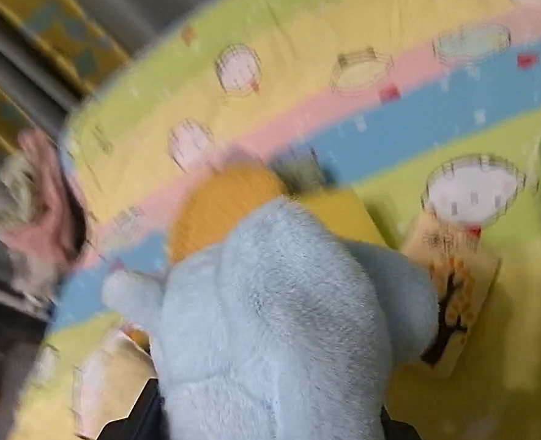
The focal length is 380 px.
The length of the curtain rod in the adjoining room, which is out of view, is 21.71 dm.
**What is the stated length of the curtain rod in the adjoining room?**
21.71 dm

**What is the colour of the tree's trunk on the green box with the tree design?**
The box is beige, not green; the trunk is black.

**Find the difference in distance from the camera, the point at (405, 155) versus the pale blue plush toy located at (281, 360). Measure in mm. A rough figure will do. Number only.**
236

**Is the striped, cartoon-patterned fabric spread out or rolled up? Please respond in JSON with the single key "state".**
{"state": "spread out"}

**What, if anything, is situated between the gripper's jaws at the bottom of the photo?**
A soft, light blue plush item.

